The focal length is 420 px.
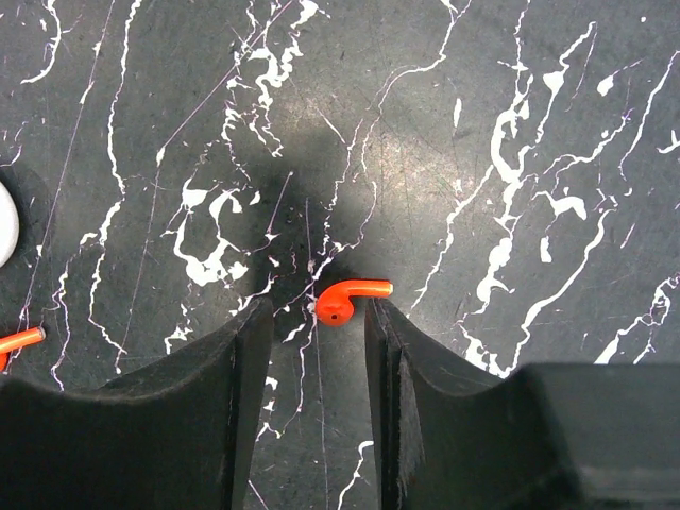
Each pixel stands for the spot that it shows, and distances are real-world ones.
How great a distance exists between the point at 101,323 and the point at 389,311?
12.6 cm

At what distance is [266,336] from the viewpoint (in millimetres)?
136

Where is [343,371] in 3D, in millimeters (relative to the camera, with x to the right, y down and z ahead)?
(1, 50, 185)

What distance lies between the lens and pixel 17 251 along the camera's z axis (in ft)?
0.543

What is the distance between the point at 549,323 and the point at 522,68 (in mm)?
107

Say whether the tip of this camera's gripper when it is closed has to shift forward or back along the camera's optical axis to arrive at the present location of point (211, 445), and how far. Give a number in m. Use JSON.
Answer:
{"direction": "back", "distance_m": 0.076}

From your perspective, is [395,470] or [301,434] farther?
[301,434]

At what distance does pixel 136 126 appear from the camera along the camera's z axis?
0.515 feet

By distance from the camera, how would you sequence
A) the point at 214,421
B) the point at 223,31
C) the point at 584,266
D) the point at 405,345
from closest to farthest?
the point at 214,421 → the point at 405,345 → the point at 223,31 → the point at 584,266

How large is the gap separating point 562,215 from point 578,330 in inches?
2.13

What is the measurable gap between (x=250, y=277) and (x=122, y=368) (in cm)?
7.0

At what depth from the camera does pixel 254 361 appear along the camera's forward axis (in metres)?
0.113

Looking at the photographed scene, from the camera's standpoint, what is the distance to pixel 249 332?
0.107 m

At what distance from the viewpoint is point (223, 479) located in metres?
0.081

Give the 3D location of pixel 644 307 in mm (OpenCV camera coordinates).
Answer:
(136, 22, 185)

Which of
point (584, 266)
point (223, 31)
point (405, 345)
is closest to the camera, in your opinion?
point (405, 345)

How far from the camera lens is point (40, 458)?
0.036 metres

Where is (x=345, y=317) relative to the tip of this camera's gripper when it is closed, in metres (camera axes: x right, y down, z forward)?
(0.010, 0.007, 0.021)

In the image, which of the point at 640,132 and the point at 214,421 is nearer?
the point at 214,421

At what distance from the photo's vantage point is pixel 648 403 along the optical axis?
33 mm

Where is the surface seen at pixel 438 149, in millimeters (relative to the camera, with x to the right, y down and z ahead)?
(38, -43, 165)

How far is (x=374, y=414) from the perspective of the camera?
12.4cm

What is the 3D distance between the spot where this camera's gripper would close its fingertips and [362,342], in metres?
0.042

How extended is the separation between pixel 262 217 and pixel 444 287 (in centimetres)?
8.1

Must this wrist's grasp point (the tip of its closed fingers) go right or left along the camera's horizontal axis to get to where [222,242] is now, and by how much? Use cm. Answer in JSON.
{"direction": "left", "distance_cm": 4.0}

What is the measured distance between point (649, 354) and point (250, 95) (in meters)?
0.209

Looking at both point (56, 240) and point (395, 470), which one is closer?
point (395, 470)
